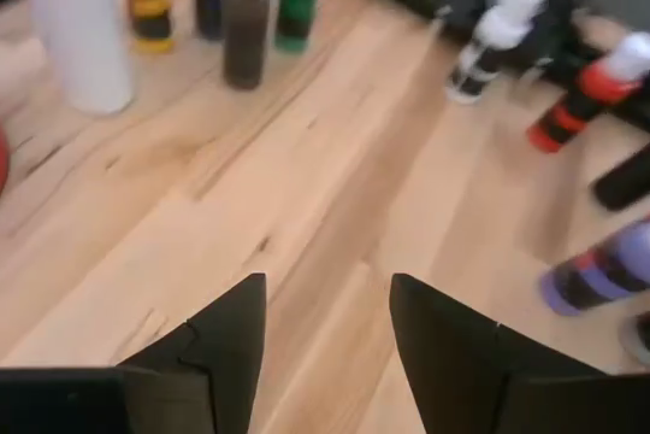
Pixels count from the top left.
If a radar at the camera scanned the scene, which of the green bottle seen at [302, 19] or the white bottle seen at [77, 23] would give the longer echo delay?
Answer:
the green bottle
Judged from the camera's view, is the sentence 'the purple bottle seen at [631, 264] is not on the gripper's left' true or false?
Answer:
true
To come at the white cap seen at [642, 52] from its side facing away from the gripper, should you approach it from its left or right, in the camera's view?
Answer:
right
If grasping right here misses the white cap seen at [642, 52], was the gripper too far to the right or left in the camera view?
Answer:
left
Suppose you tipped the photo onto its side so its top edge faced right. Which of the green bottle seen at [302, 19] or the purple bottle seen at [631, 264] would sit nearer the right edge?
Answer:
the green bottle
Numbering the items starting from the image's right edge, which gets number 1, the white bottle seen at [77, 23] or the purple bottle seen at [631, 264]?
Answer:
the purple bottle
